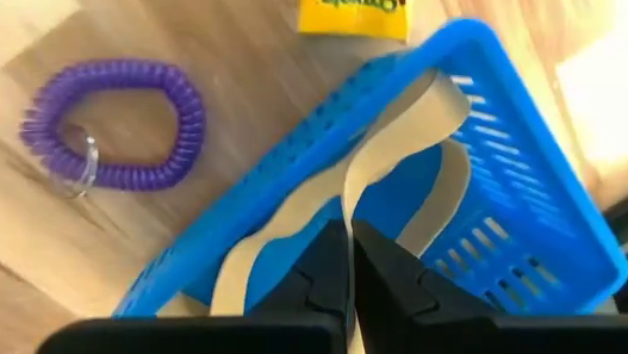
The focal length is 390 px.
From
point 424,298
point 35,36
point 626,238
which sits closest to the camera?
point 424,298

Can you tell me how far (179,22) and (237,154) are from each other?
4.9cm

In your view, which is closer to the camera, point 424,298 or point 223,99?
point 424,298

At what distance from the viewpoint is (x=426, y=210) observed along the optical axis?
0.534 ft

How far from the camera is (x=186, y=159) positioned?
0.136 m

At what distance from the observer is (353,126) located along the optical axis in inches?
3.36

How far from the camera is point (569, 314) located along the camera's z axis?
132mm

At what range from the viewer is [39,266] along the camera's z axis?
148 millimetres

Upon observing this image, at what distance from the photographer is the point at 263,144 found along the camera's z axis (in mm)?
144

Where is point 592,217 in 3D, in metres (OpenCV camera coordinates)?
(0.083, 0.012, 0.114)

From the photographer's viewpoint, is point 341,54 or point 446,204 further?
point 446,204

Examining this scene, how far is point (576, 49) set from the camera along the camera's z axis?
152 millimetres

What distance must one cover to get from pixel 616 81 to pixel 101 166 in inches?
8.21

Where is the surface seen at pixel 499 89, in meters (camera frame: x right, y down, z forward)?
(0.045, -0.021, 0.092)

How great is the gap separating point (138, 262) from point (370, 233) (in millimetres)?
105

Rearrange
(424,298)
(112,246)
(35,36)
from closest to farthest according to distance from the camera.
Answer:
(424,298) → (35,36) → (112,246)

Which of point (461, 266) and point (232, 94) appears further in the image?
point (461, 266)

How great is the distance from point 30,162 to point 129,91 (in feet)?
0.140

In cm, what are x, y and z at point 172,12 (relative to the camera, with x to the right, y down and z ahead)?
(-4.5, -5.2, 12.0)

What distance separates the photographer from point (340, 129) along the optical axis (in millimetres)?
86

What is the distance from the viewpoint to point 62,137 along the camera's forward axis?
0.127 metres

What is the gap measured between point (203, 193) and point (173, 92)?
0.134ft

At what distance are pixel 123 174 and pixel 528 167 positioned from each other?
13.1cm
